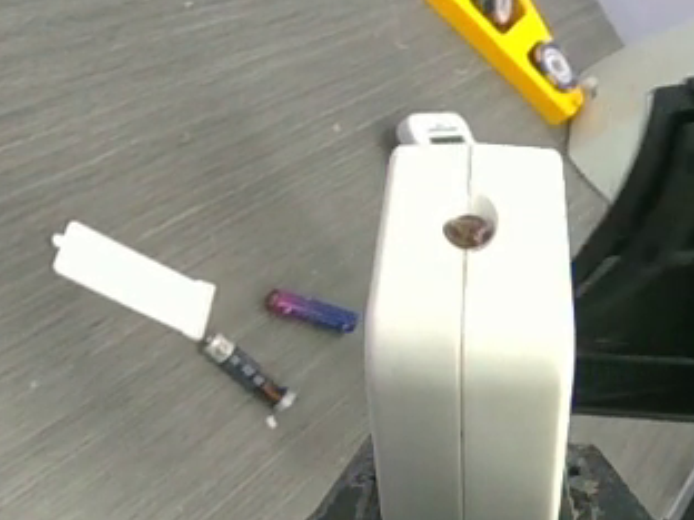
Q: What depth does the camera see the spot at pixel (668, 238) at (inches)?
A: 11.0
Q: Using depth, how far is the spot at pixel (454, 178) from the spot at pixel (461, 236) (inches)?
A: 0.3
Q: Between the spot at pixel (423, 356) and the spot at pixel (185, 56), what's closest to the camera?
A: spot at pixel (423, 356)
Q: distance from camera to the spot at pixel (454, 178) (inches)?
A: 4.1
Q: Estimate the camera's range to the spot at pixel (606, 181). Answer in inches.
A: 25.6
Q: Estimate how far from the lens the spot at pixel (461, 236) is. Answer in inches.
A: 4.0
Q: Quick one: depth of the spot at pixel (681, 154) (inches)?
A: 10.9
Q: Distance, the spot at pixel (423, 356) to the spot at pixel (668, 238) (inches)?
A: 8.2
